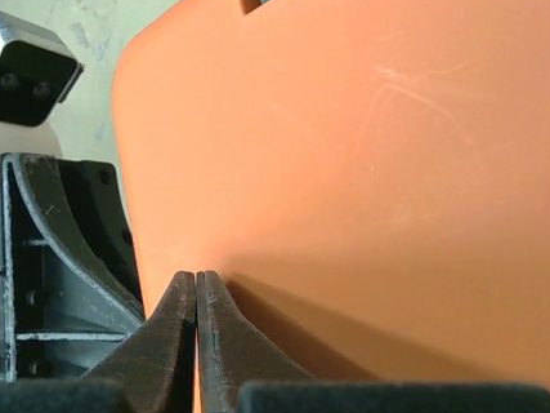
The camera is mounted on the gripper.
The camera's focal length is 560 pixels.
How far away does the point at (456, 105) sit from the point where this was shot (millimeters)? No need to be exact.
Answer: 104
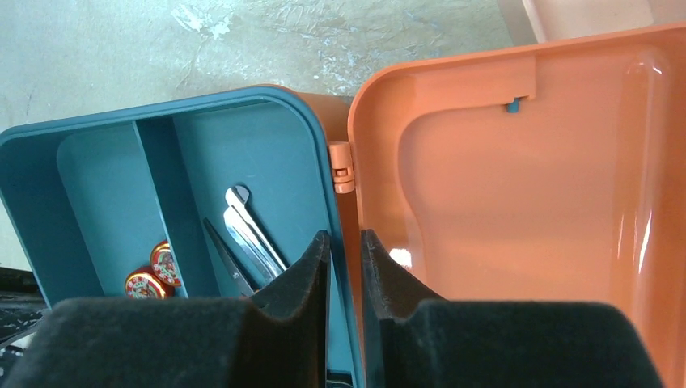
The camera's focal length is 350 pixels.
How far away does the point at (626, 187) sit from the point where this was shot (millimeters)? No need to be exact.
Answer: 168
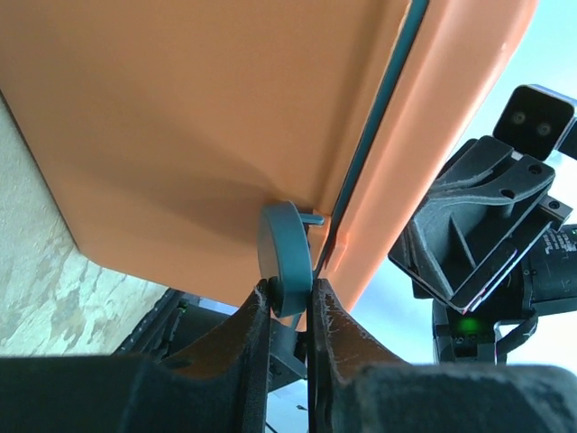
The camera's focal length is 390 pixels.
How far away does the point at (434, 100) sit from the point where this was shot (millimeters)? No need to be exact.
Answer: 103
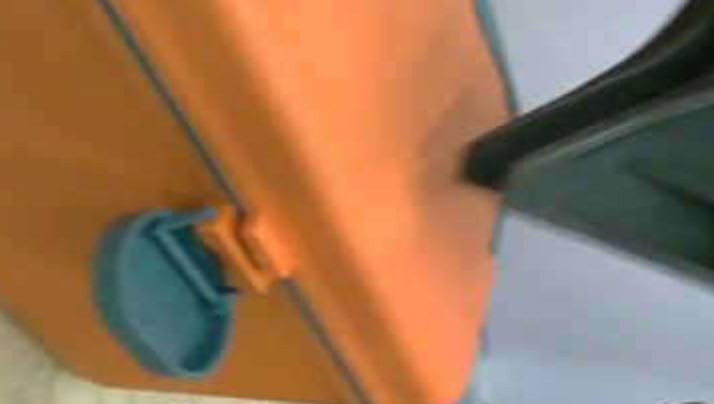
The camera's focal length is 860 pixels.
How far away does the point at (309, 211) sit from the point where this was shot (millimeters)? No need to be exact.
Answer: 224
